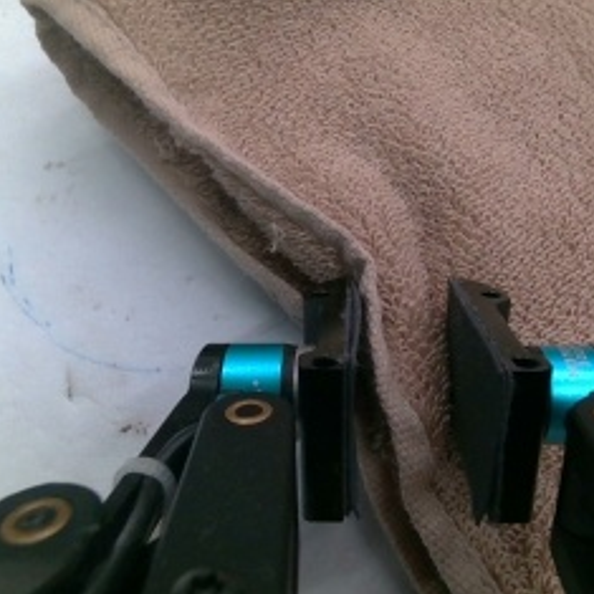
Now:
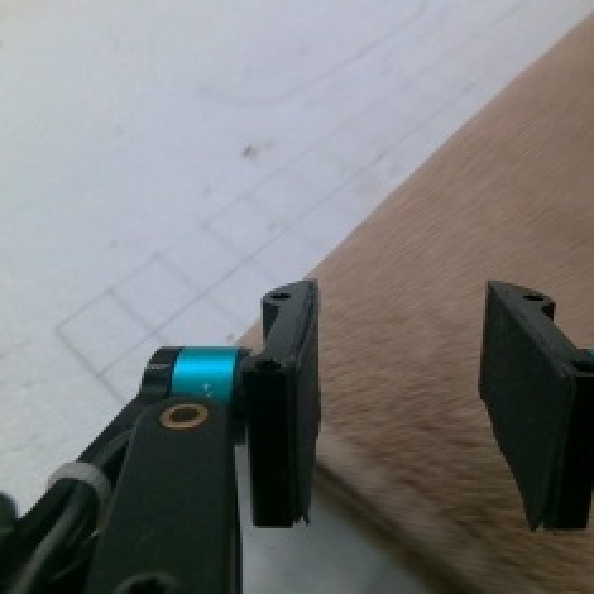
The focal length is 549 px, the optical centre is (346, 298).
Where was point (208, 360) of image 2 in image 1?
on the gripper
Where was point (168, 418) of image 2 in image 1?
on the gripper
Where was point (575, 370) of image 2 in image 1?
on the gripper
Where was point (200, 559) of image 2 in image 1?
on the gripper
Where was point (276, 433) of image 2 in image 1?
on the gripper
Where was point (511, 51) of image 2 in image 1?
out of view
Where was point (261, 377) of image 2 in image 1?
on the gripper
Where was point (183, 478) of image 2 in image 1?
on the gripper
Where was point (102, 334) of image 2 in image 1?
out of view
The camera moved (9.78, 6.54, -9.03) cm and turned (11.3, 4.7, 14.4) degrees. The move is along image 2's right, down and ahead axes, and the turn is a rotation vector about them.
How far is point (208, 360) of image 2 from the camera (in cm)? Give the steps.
In image 1: it moves with the camera, so can't triangulate
Depth by eye ≈ 8.2 cm
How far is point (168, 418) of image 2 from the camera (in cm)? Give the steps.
In image 1: it moves with the camera, so can't triangulate
Depth by eye ≈ 7.0 cm
